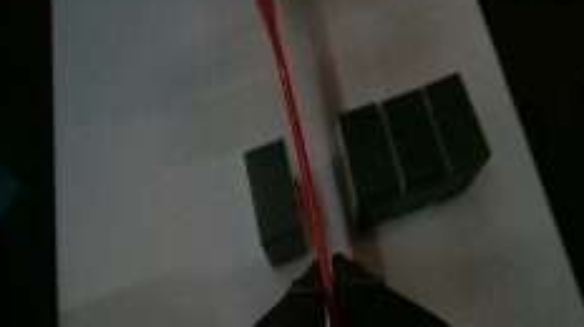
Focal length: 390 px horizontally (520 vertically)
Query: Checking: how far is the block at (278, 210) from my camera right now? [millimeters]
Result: 177
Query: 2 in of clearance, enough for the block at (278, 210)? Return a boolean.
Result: true
